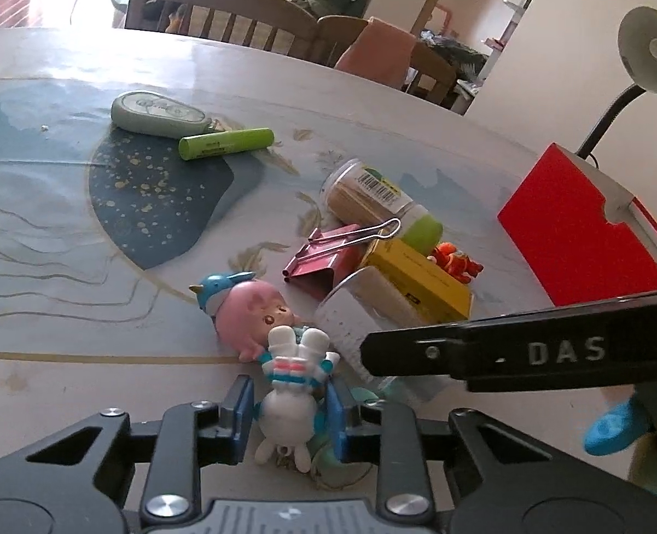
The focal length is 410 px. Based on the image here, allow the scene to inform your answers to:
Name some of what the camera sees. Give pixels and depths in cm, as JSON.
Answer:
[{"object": "oval case", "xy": [156, 111], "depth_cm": 27.2}, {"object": "pink-haired doll", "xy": [252, 314], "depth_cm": 16.7}, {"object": "pink binder clip", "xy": [320, 256], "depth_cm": 22.7}, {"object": "green highlighter", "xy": [225, 143], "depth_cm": 28.0}, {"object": "red box", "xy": [577, 234], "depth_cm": 32.9}]

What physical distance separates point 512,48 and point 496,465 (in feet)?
4.37

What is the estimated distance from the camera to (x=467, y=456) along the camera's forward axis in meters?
0.08

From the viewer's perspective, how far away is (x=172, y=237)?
0.22 metres

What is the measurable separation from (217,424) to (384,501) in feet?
0.18

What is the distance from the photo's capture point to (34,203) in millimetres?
189

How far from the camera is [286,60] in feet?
1.67

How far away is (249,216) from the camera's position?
0.25m

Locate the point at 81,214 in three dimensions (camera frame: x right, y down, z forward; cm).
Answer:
(-13.7, -3.1, 20.0)

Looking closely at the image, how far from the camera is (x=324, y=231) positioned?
275mm

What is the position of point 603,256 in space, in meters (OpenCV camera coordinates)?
(0.243, -0.012, 0.303)

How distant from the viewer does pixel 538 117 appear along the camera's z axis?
998mm

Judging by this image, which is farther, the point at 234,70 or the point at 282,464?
the point at 234,70

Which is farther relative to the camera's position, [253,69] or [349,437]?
[253,69]

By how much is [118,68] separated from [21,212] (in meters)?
0.23

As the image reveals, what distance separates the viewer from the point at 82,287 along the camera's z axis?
17.0 centimetres

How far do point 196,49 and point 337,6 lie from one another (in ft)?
5.43

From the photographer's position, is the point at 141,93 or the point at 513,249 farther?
the point at 513,249
